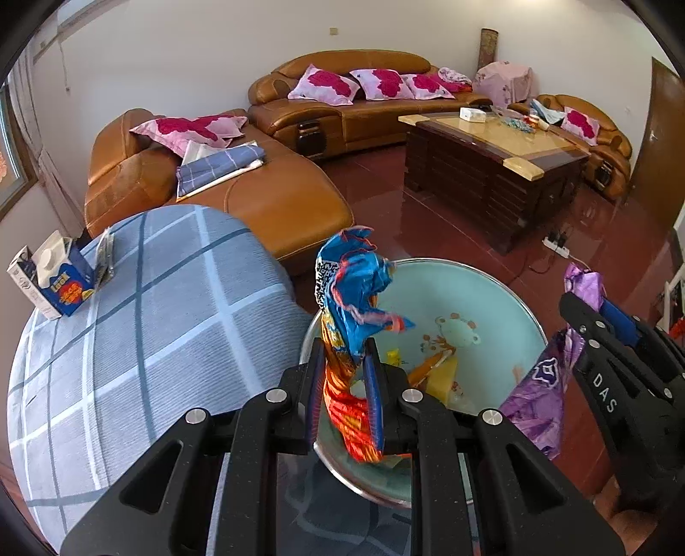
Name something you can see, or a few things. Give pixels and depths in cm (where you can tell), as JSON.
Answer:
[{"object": "blue checked cloth", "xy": [141, 325], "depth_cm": 21.5}, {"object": "pale green trash bin", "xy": [492, 300], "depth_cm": 23.6}, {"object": "blue carton", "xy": [60, 278]}, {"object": "purple wrapper", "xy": [544, 385], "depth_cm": 9.8}, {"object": "dark wooden coffee table", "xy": [492, 167], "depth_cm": 89.0}]

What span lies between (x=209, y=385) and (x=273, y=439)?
0.136 meters

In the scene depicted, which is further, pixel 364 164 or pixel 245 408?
pixel 364 164

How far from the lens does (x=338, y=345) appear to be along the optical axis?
111 mm

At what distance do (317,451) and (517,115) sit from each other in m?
2.069

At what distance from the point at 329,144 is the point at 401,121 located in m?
0.616

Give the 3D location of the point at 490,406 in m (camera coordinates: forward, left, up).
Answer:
(0.245, -0.170, -0.143)

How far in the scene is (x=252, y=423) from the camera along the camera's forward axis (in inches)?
2.44

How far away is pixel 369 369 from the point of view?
0.094 meters

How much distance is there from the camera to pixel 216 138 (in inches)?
47.79

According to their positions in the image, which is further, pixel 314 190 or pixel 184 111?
pixel 184 111

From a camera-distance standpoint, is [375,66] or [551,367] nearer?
[551,367]

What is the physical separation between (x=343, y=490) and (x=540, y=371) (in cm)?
22.1

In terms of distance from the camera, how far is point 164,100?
1472 mm

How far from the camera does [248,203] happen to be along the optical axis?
0.767 m

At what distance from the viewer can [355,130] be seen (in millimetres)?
1644

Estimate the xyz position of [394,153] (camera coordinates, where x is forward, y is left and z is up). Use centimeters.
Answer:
(184.0, -39.8, 98.1)

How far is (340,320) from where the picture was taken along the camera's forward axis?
10.8cm
